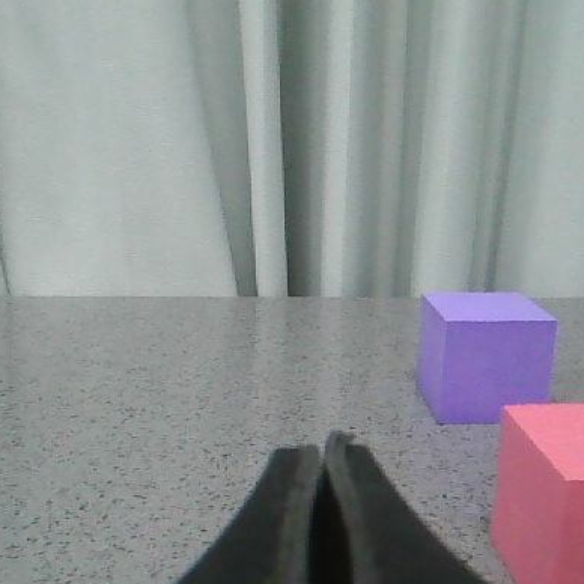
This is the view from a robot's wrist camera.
need width of the purple cube at x=486, y=348
Use centimetres. A rough figure will do.

8

From where this photo was taken, how far away is the purple cube at x=486, y=348? Use centimetres. A rough figure will do.

40

